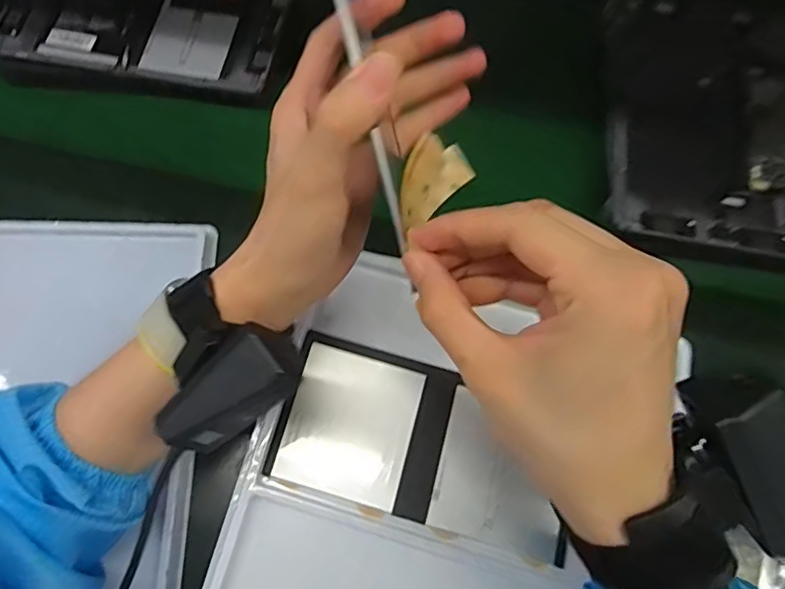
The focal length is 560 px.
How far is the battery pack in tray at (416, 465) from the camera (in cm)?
33.5
